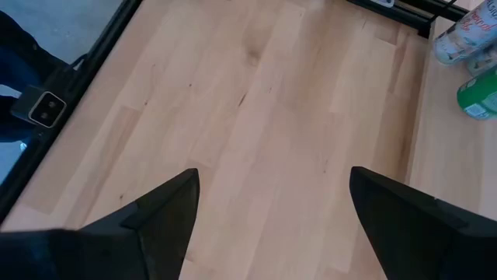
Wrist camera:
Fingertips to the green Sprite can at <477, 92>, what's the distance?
44.9 cm.

